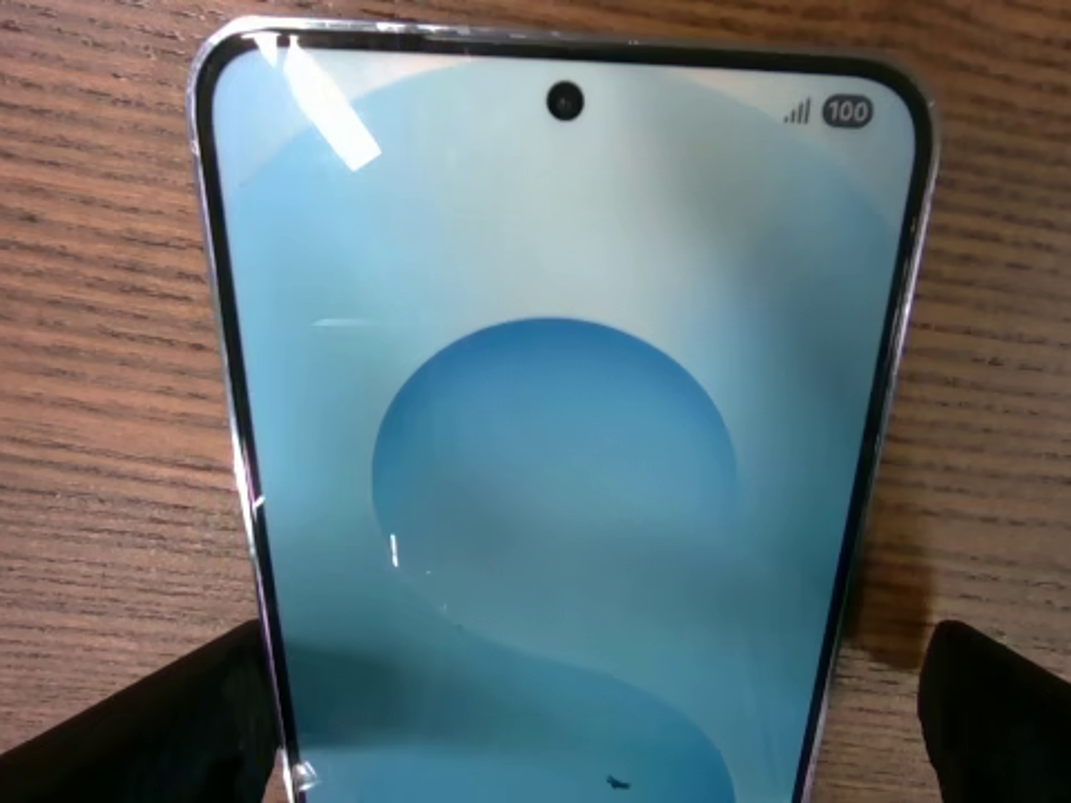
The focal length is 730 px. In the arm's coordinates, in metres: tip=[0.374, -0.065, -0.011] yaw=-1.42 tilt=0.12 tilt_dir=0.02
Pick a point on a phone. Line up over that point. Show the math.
Phone: at (565, 235)
Going straight down, the gripper lands at: (608, 657)
Offset right in the image ≈ -0.005 m
Offset up in the image ≈ 0.054 m
Image right, in the arm's axes = (cos(yaw), sin(yaw)) = (cos(-1.42), sin(-1.42)) = (0.150, -0.989)
Image up, in the arm's axes = (-sin(yaw), cos(yaw)) = (0.989, 0.150)
Move = offset right × image right + offset up × image up = -0.005 × (0.150, -0.989) + 0.054 × (0.989, 0.150) = (0.053, 0.013) m
Target = tip + move = (0.374, -0.065) + (0.053, 0.013) = (0.427, -0.052) m
Distance to move = √(0.053² + 0.013²) = 0.055 m
Already lined up (within 0.02 m)? 0.055 ≥ 0.02, so no
